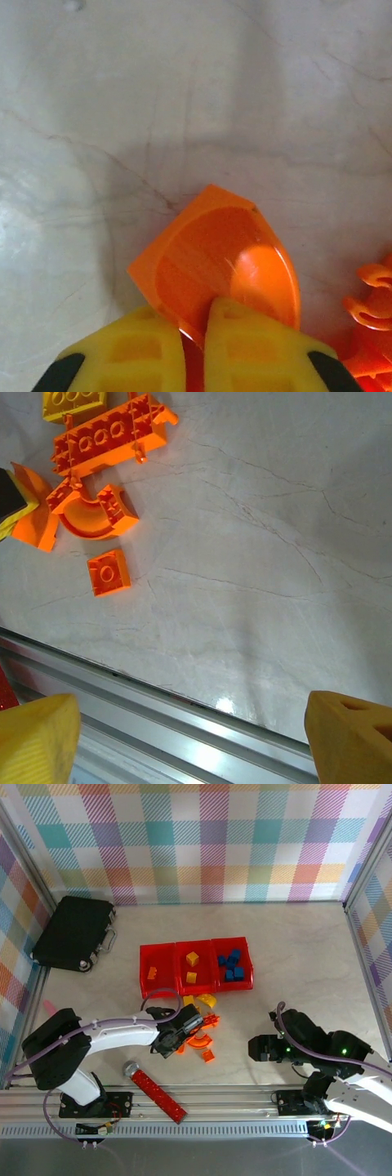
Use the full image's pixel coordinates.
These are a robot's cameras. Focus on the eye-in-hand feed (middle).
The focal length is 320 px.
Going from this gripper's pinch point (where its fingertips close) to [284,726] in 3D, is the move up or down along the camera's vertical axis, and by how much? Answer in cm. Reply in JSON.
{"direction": "down", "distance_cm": 5.7}

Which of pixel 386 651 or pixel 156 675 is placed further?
pixel 156 675

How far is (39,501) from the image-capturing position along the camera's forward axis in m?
0.28

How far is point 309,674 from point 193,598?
0.309 ft

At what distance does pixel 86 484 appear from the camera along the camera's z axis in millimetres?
276

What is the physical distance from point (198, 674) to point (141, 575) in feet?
0.30

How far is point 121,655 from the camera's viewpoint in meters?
0.27

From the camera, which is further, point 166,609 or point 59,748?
point 166,609

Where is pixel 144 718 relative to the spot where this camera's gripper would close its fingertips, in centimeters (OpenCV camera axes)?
(-4.2, 7.2, 17.0)

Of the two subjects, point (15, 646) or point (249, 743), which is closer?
point (249, 743)

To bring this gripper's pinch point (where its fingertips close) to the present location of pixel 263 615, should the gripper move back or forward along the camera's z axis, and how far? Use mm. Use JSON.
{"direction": "forward", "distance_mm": 126}

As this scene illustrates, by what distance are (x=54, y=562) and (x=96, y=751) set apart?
0.18 m

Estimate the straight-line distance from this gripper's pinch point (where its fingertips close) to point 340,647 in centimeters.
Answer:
14.0

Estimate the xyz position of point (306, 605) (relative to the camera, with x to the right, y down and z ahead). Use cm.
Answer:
(7.1, 1.1, 20.7)

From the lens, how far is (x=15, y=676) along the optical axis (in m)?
0.33

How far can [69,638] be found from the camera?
0.29m

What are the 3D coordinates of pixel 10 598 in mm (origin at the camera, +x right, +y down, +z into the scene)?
(-193, 11, 325)

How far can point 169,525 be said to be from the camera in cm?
24.7

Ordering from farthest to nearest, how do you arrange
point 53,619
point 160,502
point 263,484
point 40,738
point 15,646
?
point 15,646 > point 53,619 > point 160,502 > point 263,484 > point 40,738

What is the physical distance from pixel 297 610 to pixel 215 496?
98mm

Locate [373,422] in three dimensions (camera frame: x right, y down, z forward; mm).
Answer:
(104, -97, 190)

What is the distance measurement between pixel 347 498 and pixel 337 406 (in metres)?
0.06

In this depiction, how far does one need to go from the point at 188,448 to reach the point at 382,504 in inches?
5.38

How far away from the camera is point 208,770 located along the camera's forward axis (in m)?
0.24

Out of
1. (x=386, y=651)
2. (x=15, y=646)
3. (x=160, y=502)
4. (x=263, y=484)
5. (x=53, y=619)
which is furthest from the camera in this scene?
(x=15, y=646)

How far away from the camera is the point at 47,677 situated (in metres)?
0.31

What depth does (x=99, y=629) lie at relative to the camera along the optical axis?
27.7 cm
